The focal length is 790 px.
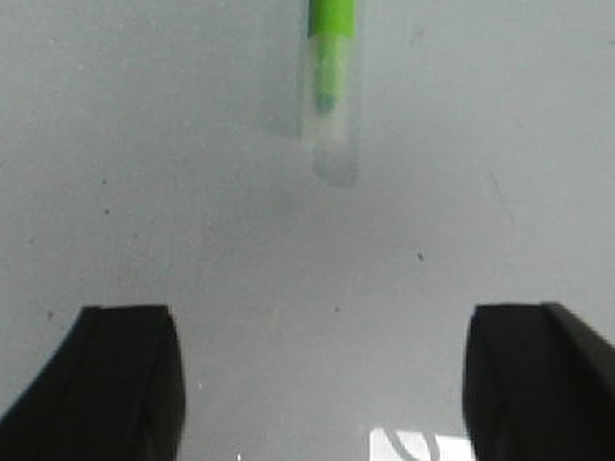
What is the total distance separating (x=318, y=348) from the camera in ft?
0.89

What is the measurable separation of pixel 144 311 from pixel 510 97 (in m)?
0.20

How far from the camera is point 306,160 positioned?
0.27 meters

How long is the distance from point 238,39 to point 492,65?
0.295ft

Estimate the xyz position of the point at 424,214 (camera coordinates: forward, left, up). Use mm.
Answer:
(273, -40, 6)

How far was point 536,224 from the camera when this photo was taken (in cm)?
27.3

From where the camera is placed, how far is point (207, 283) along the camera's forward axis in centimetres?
27.2

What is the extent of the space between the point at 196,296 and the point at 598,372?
192 mm

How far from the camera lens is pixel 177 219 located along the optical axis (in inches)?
10.76

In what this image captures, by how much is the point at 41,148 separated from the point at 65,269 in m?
0.04

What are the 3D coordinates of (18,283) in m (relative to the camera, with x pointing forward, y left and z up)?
(0.272, 0.097, -0.018)

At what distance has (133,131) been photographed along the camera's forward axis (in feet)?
0.90

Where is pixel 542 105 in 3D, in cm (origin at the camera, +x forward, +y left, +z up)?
(27.5, -8.2, 4.3)

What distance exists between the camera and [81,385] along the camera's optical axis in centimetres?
9.7

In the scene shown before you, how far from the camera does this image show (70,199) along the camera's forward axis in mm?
274

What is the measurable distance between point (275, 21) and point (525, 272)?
12.2 centimetres

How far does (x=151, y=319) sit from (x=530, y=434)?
5.0cm

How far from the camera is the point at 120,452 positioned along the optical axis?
0.284 feet
